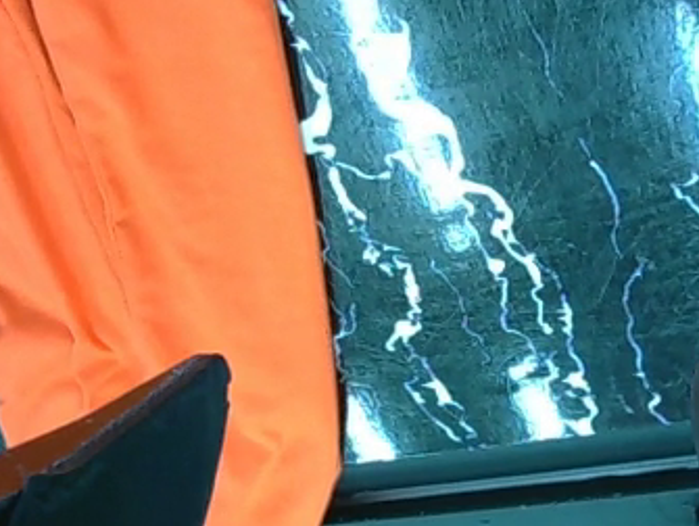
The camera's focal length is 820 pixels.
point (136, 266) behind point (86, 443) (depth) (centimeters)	28.1
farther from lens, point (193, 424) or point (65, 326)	point (65, 326)
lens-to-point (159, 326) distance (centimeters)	40.3
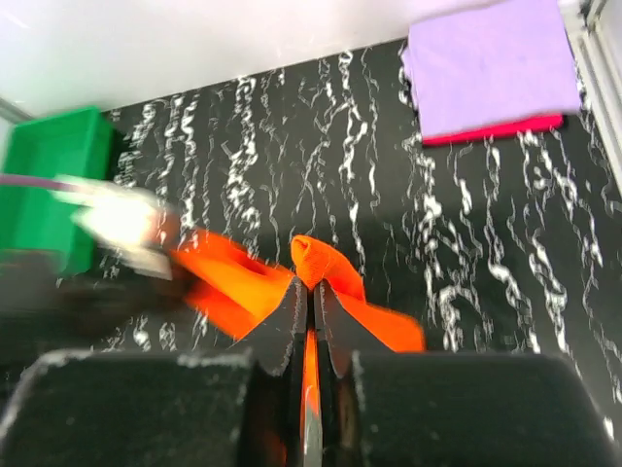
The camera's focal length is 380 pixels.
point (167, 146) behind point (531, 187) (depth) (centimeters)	22.8
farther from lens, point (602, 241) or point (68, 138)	point (68, 138)
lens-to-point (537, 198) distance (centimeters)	56.5
